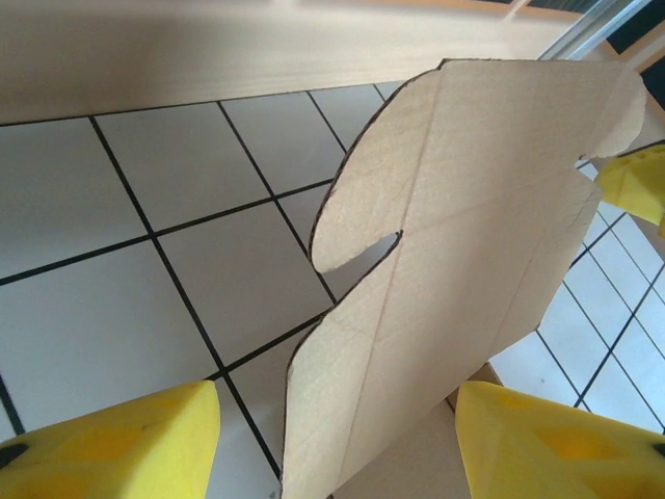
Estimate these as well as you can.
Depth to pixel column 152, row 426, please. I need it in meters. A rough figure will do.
0.07 meters
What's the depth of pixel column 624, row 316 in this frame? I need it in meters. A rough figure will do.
0.52 meters
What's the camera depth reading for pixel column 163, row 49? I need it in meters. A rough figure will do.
0.27 meters
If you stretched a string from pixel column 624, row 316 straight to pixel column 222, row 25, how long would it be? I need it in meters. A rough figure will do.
0.56 meters
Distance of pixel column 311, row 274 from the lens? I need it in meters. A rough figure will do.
0.32 meters
